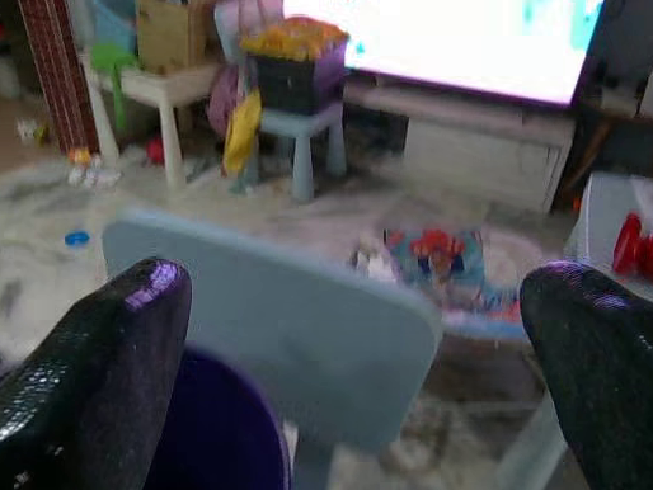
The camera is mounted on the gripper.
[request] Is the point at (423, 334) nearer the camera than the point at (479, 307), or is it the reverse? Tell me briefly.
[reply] Going with the point at (423, 334).
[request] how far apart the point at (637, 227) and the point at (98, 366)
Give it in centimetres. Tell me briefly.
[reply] roughly 86.2 centimeters
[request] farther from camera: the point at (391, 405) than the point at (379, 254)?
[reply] no
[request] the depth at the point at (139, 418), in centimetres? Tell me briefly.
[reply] Estimated at 7.5 centimeters.
